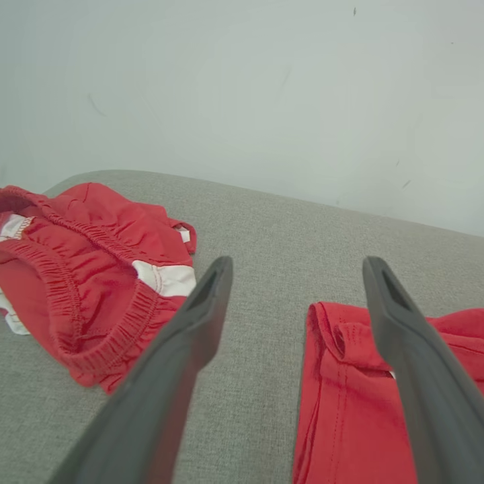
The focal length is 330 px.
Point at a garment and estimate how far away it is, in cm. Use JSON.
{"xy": [81, 253], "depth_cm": 22.6}
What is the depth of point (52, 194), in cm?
36.7
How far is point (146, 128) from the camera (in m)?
0.56
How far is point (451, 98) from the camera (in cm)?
53.1
